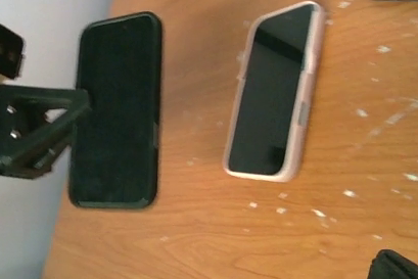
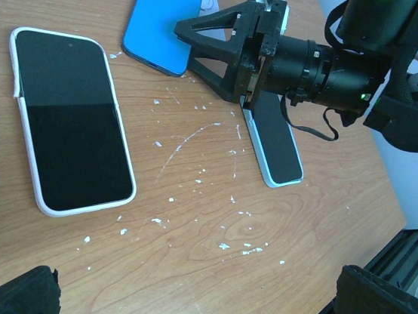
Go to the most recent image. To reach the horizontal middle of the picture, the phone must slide right.
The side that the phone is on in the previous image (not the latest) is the right.
